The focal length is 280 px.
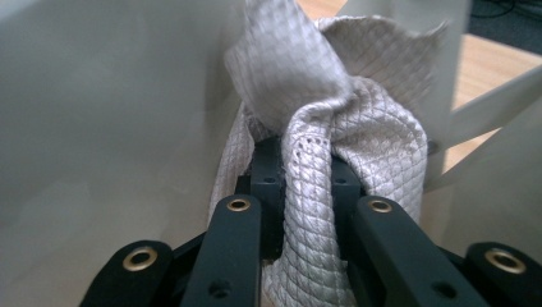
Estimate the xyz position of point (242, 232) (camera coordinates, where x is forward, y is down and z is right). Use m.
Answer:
(0.061, 0.017, -0.006)

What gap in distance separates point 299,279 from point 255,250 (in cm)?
2.4

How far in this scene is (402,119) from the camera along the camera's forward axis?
0.084 meters

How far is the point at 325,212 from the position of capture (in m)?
0.072

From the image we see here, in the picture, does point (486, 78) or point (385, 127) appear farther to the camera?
point (486, 78)

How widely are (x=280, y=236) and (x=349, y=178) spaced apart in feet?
0.083

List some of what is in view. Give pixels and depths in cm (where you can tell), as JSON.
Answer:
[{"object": "pale metal wall", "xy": [96, 128]}, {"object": "bunched grey quilted cloth", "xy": [320, 90], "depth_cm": 8.6}]

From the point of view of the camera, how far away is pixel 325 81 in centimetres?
8.4

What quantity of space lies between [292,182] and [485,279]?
0.045m

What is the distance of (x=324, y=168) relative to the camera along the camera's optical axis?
0.077 m

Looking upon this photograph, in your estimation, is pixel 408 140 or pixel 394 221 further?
pixel 408 140

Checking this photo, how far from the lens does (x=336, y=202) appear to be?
7.5 cm

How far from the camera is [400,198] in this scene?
0.276 feet

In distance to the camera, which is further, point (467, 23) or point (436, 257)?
point (467, 23)

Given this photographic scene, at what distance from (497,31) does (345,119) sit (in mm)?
1647

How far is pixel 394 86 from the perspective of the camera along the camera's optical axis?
0.091 m

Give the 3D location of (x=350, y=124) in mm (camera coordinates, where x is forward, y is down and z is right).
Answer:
(85, -9, 25)

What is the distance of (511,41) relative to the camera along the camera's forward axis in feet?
4.010
